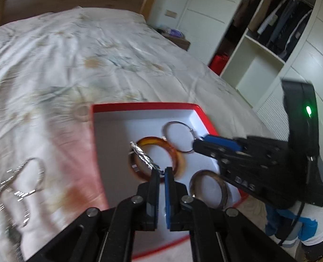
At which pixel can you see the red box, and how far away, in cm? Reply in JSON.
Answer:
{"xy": [141, 107], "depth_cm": 23.7}

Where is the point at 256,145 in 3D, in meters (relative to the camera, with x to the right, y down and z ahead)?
(0.121, 0.018, 0.156)

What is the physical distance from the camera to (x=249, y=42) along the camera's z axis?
1107 millimetres

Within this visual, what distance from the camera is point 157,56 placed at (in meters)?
0.507

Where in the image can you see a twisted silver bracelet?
(142, 154)

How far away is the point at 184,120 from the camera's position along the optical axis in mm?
297

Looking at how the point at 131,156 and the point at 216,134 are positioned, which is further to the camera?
the point at 216,134

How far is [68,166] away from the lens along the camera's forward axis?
16.3 cm

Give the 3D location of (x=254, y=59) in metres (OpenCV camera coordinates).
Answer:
(1.146, -0.892, 1.370)

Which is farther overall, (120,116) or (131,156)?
(120,116)

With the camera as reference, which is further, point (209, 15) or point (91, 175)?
point (209, 15)

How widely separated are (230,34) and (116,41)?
4.240 feet

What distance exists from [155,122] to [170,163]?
0.266 ft

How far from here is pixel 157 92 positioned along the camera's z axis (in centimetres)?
32.8

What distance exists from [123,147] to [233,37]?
1633 mm

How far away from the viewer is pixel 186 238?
12.9cm

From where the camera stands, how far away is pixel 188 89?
37.9 centimetres

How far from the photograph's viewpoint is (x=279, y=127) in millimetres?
905

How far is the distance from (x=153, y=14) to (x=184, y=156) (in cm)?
188.5
